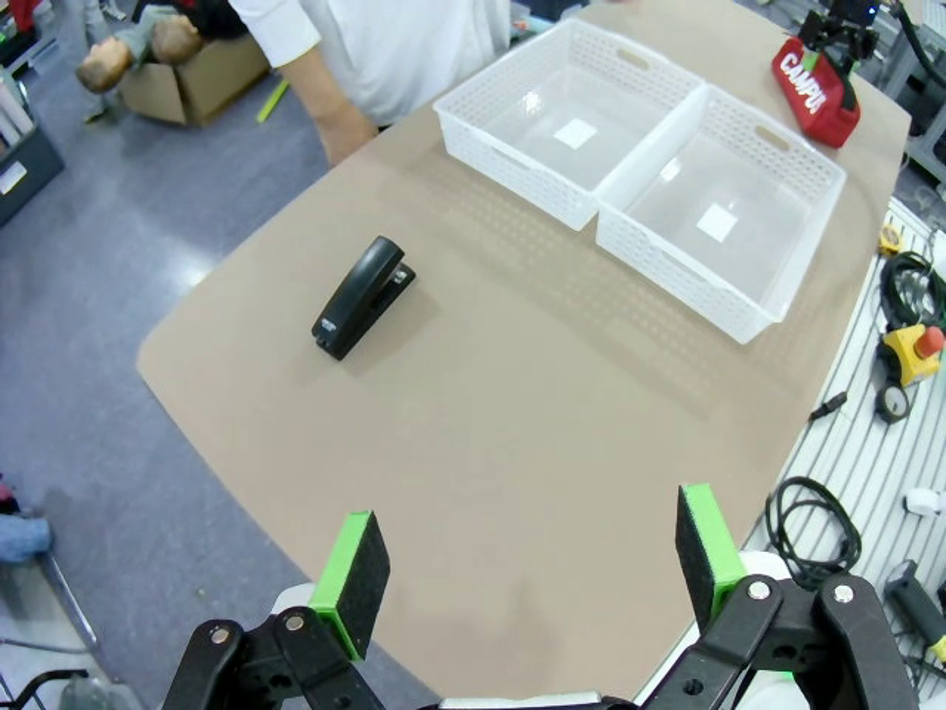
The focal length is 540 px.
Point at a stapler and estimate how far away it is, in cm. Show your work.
Location: (362, 296)
Opposite edges: (317, 346), (402, 250)
Size in the image = sqrt((402 - 317)^2 + (346 - 250)^2) = 128 px
Physical size: about 11.8 cm
Depth = focal length * physical size / size in the image = 540 * 11.8 / 128 = 49.8 cm
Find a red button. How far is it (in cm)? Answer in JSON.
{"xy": [933, 339], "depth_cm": 55.5}
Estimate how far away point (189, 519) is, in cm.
131.3
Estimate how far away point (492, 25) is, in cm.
76.5
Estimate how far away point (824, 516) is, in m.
0.56
